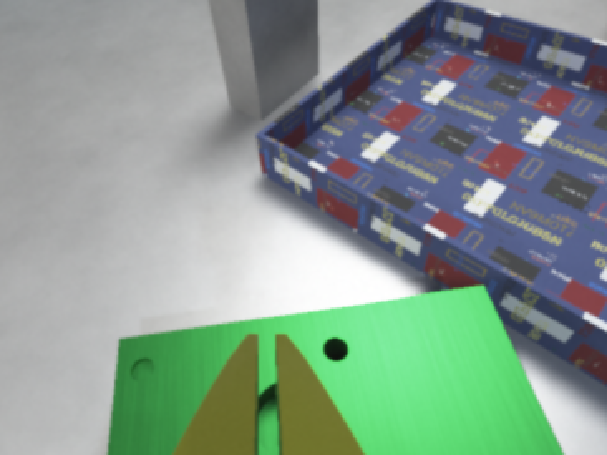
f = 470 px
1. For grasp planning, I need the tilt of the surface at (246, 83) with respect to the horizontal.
~90°.
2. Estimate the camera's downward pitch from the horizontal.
~52°.
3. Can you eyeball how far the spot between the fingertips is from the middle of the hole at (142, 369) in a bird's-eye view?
~8 centimetres.
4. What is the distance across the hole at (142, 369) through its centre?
~1 centimetre.
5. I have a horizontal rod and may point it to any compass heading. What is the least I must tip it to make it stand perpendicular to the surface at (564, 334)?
~0°.
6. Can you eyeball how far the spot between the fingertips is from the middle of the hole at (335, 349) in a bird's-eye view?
~4 centimetres.
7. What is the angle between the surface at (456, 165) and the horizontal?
~0°.
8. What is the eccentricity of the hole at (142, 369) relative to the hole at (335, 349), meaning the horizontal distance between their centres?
~10 centimetres.
